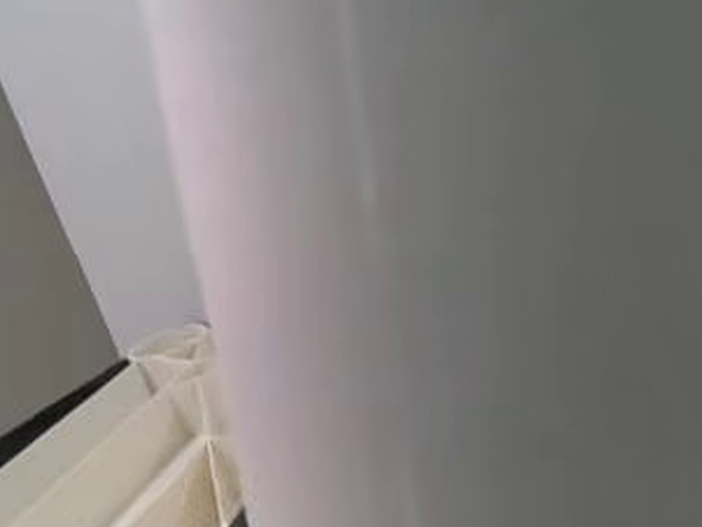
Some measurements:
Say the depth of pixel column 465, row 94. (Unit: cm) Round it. About 5 cm.
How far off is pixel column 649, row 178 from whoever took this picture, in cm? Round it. Depth: 5 cm.
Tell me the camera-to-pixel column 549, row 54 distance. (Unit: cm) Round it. Pixel column 549, row 54 sits about 5 cm away.
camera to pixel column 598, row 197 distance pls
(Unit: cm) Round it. That's 5 cm.
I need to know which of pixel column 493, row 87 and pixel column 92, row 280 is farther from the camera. Pixel column 92, row 280 is deeper.
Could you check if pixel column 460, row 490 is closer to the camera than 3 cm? no
